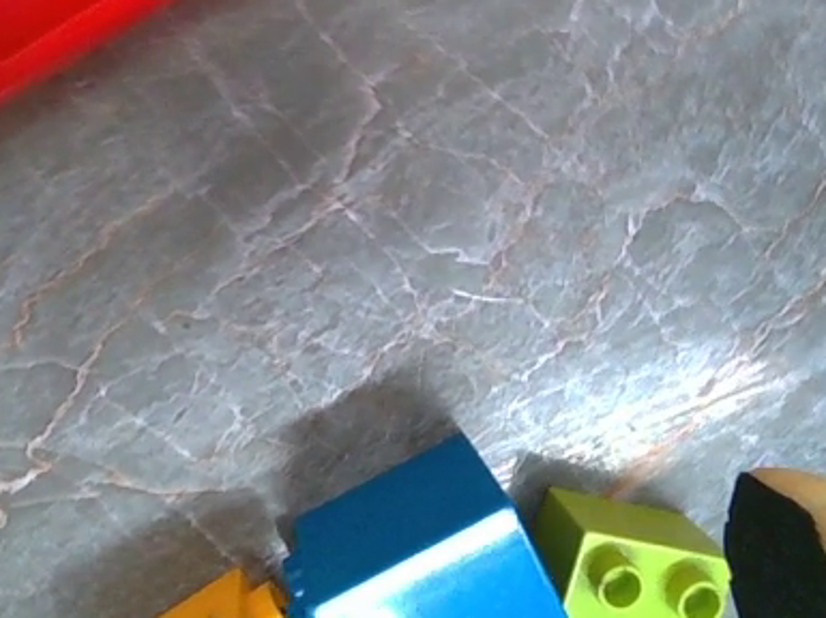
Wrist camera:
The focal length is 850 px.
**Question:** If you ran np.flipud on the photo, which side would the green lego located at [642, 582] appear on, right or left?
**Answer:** Right

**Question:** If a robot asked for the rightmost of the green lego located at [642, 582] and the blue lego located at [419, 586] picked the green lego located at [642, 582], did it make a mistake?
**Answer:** No

